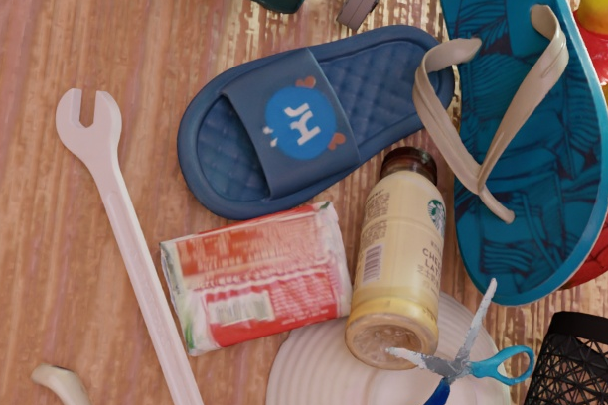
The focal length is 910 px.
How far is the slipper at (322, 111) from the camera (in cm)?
62.3
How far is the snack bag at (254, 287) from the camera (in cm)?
59.3
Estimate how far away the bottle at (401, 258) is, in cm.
59.4
